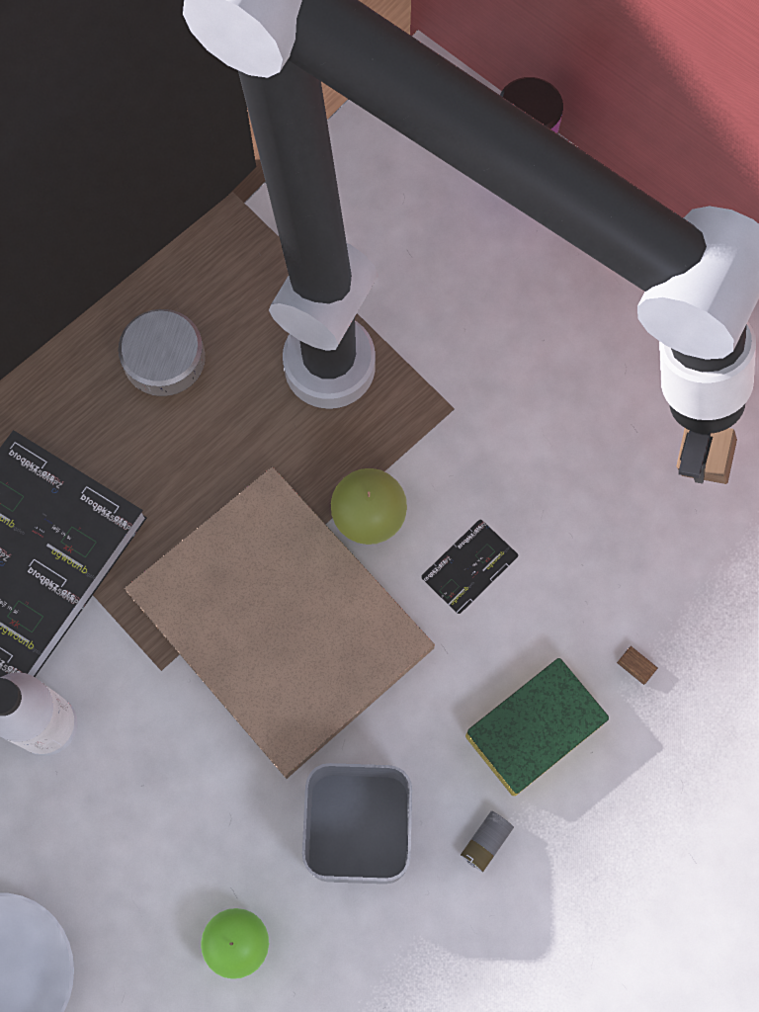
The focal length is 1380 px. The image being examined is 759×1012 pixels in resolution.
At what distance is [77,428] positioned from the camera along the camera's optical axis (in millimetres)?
1403

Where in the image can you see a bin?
(357, 823)

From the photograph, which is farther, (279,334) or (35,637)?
(279,334)

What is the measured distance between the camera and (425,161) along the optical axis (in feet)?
4.91

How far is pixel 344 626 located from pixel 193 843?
24.7 centimetres

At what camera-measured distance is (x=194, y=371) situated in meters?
1.39

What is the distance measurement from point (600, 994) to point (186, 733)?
1.479 feet

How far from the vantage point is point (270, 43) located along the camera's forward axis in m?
0.85

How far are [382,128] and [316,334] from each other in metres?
0.37

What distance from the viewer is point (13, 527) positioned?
134.5cm

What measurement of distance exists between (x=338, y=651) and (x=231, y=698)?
110 millimetres

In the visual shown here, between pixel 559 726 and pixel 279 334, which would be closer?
pixel 559 726

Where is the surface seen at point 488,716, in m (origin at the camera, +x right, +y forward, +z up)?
(0.102, 1.286, -0.197)

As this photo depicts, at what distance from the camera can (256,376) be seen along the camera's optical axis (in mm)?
1421

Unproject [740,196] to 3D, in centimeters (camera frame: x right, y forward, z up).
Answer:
(35.8, 136.4, 30.7)

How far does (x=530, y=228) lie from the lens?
147.4 cm

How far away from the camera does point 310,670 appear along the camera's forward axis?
1308mm

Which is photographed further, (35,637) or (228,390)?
(228,390)

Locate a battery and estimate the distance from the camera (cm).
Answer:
(486, 841), 126.2 cm
